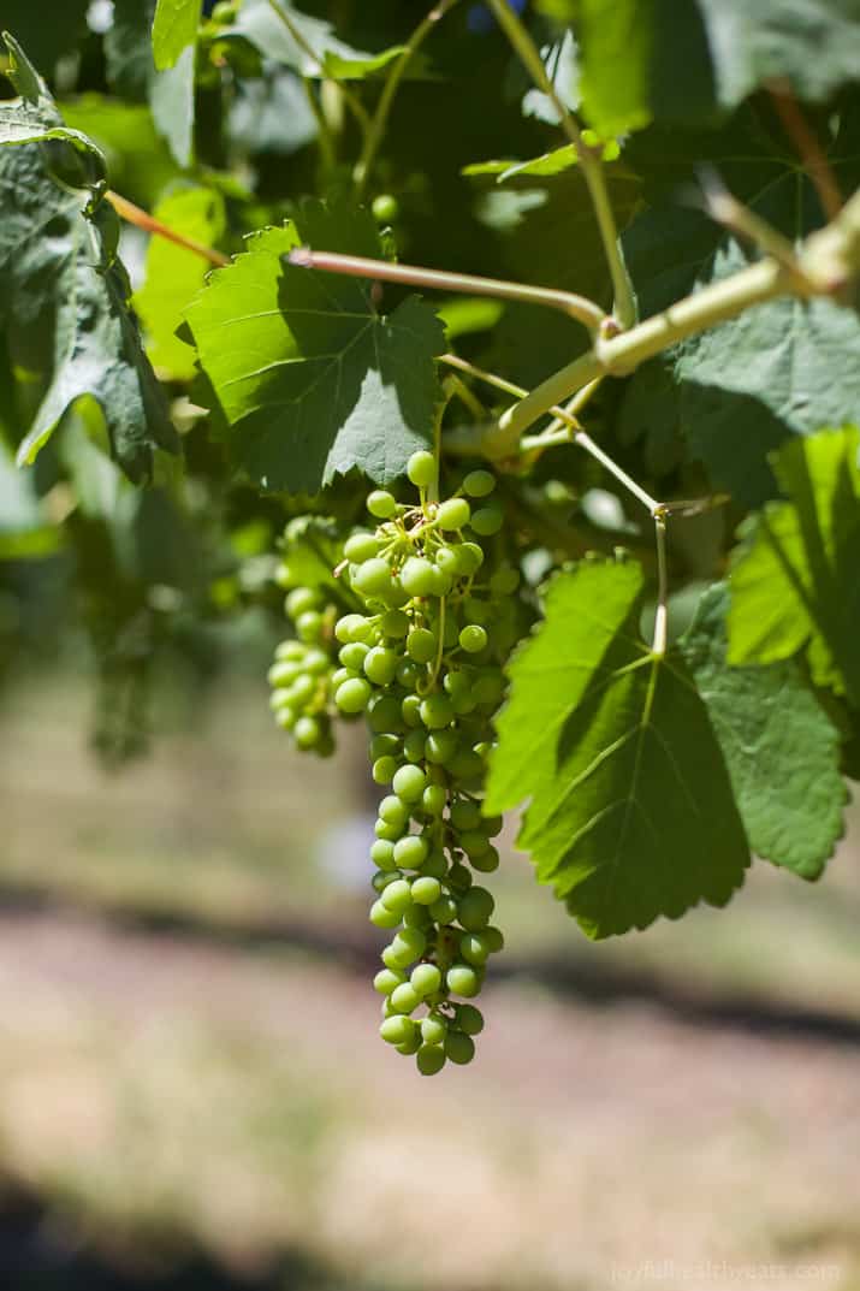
Estimate how far from the lens the bunch of green grapes at 431,746 is. Roughly is fine.
Answer:
Around 55 centimeters.
Let me know the depth of the large green leaf at 614,763. Roughly is fine.
Answer:
Around 54 centimeters.
How far does the reddish vine stem at 162,229 sit from the large green leaf at 614,763? Roughly is fine.
Answer:
Around 25 centimeters.
Which of the grape stem at 450,283 and the reddish vine stem at 162,229 is the camera farther from?
Answer:
The reddish vine stem.
Work out how long the grape stem at 450,283 is. Roughly is fine.
Answer:
Around 8 centimeters.
How long is the bunch of green grapes at 431,746, measured along its longest visible side? Roughly is fine.
Answer:
Around 18 centimeters.
